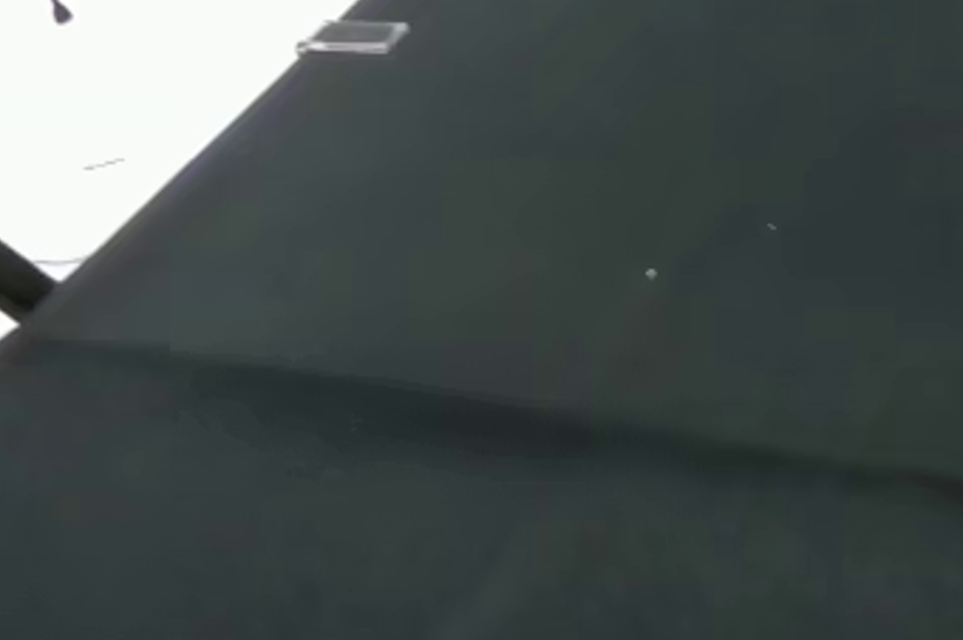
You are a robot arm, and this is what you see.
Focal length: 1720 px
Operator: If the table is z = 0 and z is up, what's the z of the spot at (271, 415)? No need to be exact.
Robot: Its height is 0.00 metres.
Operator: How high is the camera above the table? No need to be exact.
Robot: The camera is at 0.31 metres.
